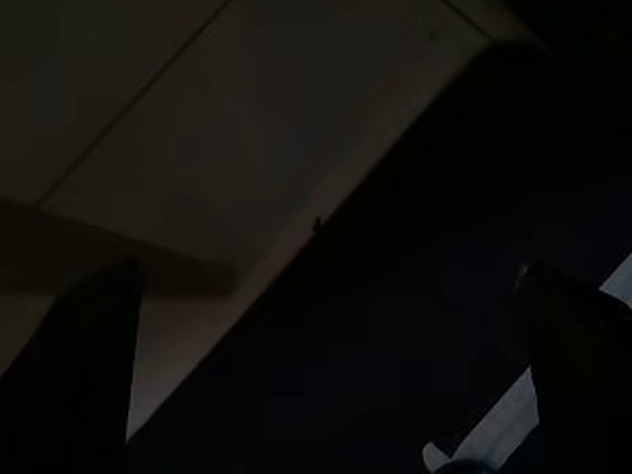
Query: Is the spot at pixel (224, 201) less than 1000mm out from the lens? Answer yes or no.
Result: yes
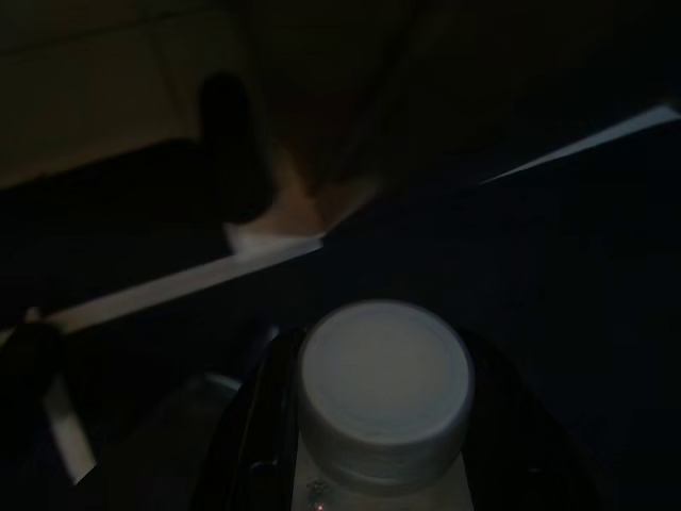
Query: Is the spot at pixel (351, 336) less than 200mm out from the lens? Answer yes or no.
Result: yes
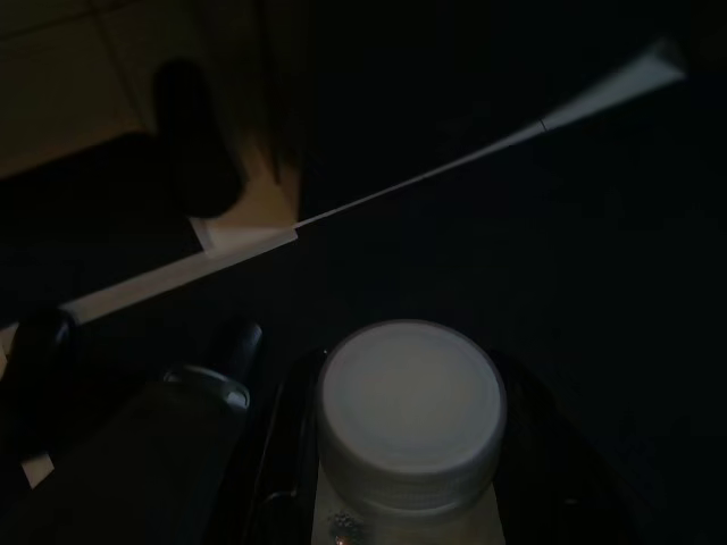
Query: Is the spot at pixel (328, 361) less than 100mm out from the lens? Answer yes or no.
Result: yes
